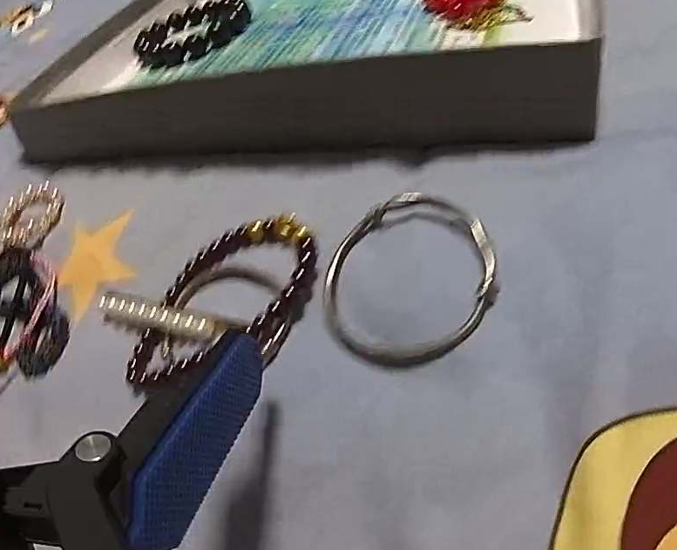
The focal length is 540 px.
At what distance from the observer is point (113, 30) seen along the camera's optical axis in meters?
0.316

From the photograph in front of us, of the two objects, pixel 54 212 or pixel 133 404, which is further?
pixel 54 212

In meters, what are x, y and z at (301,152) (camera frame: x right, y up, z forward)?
(-0.014, 0.044, 0.192)

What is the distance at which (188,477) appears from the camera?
87 millimetres

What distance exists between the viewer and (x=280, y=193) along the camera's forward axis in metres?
0.183

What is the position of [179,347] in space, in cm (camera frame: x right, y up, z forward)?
(-5.1, -2.4, 16.4)

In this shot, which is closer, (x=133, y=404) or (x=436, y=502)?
(x=436, y=502)

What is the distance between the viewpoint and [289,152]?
194 mm

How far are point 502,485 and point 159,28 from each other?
350 millimetres

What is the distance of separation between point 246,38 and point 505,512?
11.05 inches

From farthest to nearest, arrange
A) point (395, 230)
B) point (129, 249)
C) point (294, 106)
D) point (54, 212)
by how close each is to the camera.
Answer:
point (54, 212) > point (129, 249) > point (294, 106) > point (395, 230)

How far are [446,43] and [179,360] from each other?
174 millimetres

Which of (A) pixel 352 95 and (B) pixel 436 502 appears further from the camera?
(A) pixel 352 95

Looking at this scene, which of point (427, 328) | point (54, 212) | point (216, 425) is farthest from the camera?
point (54, 212)

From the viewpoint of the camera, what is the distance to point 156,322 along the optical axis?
0.168 meters

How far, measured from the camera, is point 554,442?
0.342 feet

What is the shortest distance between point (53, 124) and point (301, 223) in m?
0.155

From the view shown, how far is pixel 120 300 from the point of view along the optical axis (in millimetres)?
181

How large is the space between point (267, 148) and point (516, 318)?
0.115m

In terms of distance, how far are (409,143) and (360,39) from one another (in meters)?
0.102

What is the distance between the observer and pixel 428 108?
0.159 metres

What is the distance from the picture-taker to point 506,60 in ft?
0.451

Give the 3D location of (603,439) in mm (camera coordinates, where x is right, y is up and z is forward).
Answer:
(53, -37, 100)
